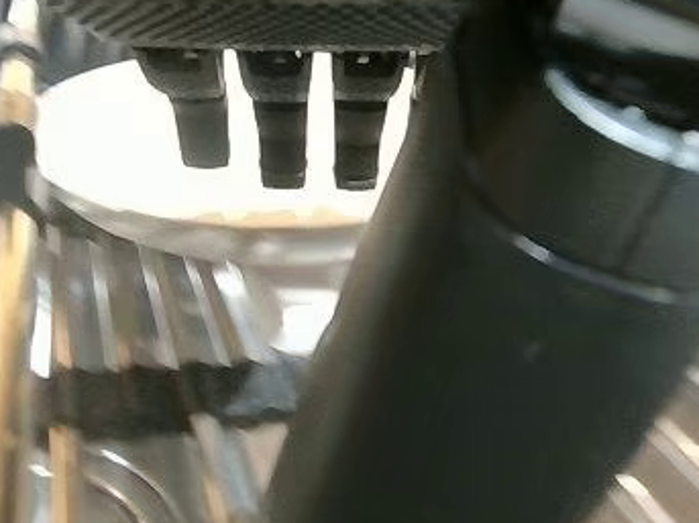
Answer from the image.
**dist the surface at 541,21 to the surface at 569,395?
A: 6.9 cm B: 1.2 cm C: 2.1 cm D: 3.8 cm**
D

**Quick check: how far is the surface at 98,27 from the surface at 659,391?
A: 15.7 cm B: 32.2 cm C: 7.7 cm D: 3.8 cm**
C

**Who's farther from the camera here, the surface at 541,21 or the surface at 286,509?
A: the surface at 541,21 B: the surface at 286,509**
B

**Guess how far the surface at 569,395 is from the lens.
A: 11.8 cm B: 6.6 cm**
B

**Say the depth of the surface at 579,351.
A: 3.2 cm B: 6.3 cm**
B

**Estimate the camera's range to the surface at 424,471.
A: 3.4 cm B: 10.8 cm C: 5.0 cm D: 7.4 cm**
D

